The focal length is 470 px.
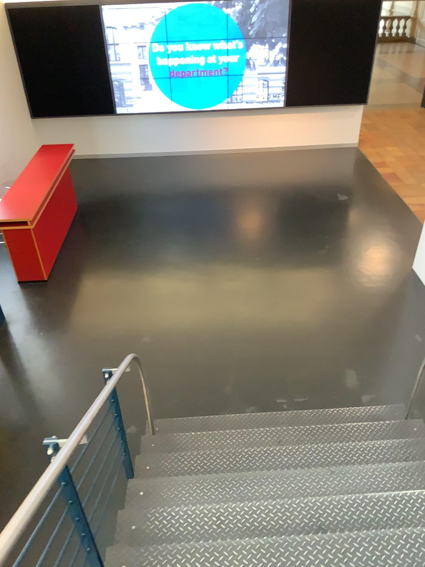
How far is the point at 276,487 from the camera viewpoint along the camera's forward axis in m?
2.79

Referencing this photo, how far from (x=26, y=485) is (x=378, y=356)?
3.31 m

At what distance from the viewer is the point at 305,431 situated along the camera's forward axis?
3543 mm

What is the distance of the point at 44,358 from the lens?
474cm

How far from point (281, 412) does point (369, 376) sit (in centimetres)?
102

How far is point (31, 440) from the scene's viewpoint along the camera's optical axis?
3.91 m

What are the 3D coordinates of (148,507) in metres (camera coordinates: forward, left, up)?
(2.62, 0.35, -1.27)

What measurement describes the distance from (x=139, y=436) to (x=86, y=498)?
1.24m

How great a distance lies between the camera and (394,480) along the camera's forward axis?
279 centimetres

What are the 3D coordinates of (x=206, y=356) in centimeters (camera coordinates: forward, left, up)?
(472, 6, -79)

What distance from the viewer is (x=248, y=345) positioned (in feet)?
15.9

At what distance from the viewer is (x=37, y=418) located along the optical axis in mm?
4133

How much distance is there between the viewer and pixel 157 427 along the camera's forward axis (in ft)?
12.5

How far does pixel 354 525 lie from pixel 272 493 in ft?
1.63

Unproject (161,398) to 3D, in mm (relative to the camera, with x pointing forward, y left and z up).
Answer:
(4266, 451, -1094)

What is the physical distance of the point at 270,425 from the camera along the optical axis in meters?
3.71

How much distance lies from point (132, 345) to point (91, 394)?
0.74m
